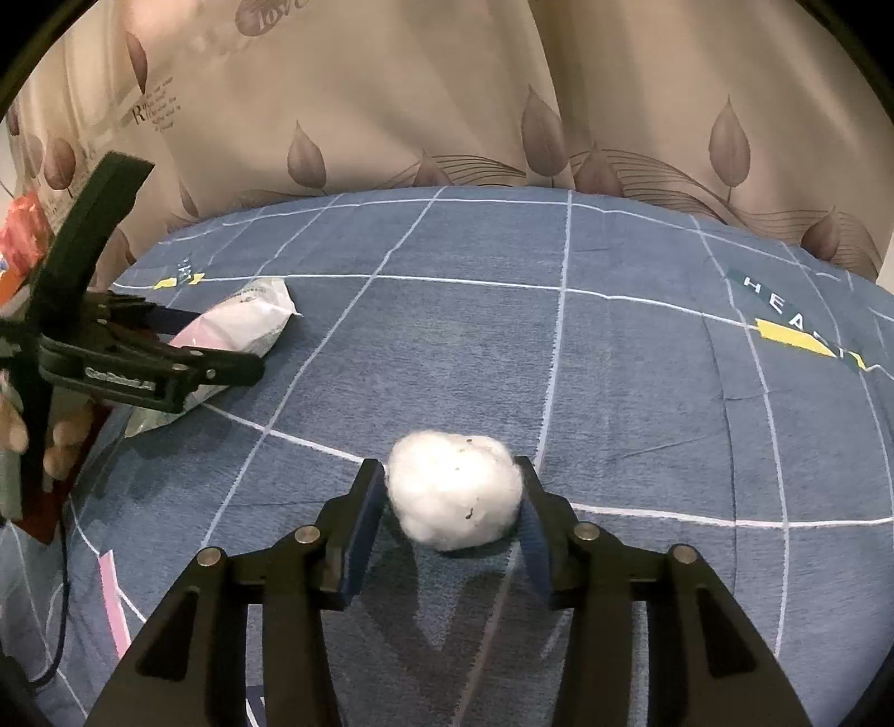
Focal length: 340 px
Query: gripper aperture needed for the cotton ball at (454, 488), in millimetres? Format: JSON
Result: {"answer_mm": 39}
Query: For this image, determine the depth of the cotton ball at (454, 488). Report lengths in millimetres. Format: JSON
Result: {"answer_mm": 89}
